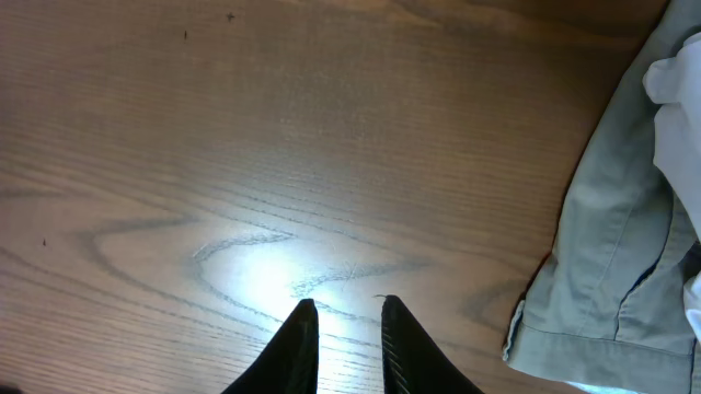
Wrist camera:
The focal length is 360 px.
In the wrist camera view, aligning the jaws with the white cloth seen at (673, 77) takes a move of 224 mm to the right and 44 mm up.
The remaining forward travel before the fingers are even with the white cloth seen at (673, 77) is 185 mm.
